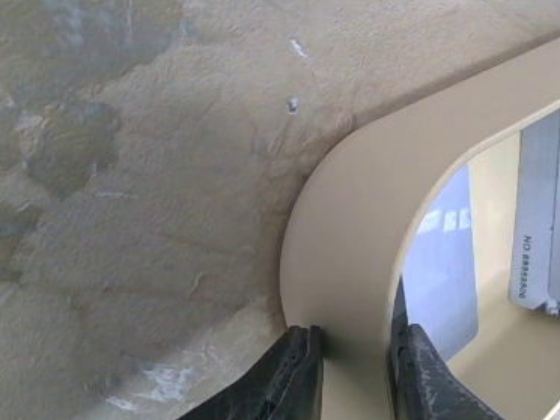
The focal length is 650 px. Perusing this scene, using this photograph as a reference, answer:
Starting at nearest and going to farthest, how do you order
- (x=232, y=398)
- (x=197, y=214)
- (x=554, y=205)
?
1. (x=232, y=398)
2. (x=197, y=214)
3. (x=554, y=205)

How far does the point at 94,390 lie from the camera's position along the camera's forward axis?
0.143 meters

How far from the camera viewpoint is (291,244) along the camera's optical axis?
6.19 inches

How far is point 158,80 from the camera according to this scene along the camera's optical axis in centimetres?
13.6

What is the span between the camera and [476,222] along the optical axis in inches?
8.10

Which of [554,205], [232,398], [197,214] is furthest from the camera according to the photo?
[554,205]

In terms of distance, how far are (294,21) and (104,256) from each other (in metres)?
0.067

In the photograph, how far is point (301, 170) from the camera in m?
0.164

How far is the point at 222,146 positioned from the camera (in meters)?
0.149

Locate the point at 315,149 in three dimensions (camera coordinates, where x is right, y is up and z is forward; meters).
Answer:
(0.009, 0.015, 0.165)

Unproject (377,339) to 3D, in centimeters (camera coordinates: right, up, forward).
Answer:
(2.0, -2.6, 13.0)

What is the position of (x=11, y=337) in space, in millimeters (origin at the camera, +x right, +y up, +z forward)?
(-49, -24, 130)

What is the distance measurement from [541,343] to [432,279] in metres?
0.059

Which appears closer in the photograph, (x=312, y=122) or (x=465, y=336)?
(x=312, y=122)

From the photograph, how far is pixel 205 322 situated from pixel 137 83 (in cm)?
5.7

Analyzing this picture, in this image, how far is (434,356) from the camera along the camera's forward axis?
0.382 feet

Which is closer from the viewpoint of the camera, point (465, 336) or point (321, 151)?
point (321, 151)

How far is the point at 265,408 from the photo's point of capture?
0.093m

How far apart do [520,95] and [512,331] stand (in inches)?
4.05

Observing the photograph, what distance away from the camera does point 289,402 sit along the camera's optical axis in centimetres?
9.6

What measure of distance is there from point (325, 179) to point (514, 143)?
9.0cm

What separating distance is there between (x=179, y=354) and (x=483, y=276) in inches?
4.38
